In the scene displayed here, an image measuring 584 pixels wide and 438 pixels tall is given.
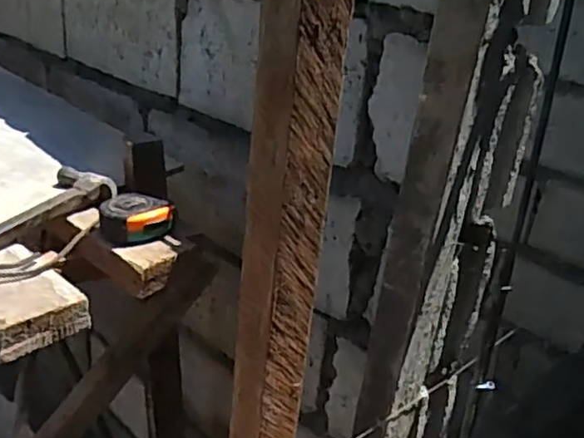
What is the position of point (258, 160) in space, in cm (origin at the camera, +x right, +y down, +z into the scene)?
(-2.5, -4.2, 45.8)

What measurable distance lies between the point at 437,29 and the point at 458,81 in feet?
0.190

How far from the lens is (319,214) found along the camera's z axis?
1.559ft

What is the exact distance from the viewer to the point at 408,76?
0.761m

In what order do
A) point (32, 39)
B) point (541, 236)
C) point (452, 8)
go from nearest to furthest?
1. point (452, 8)
2. point (32, 39)
3. point (541, 236)

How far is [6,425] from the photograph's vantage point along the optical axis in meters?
1.674

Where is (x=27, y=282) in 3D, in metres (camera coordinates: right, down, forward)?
(-0.305, 0.073, 0.720)

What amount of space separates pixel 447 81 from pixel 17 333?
515 millimetres

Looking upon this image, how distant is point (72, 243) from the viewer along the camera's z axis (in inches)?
32.34

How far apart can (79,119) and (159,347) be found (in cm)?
47.7

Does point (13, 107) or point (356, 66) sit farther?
point (13, 107)

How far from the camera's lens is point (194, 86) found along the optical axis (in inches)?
42.14

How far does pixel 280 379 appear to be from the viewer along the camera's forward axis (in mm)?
530

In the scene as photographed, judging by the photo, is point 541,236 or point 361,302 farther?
point 541,236

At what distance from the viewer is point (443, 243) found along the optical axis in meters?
0.724

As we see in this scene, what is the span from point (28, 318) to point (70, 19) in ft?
2.810

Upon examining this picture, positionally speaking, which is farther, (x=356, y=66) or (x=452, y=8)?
(x=356, y=66)

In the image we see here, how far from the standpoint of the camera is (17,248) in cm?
78.6

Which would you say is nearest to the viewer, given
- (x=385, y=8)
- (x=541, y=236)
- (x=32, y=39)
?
(x=385, y=8)

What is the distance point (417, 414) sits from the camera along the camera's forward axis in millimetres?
855

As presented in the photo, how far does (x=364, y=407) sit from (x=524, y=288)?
40.04 inches

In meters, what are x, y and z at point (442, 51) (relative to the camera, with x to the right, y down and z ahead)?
(0.151, -0.168, 0.638)

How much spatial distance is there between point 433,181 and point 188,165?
1.778 ft
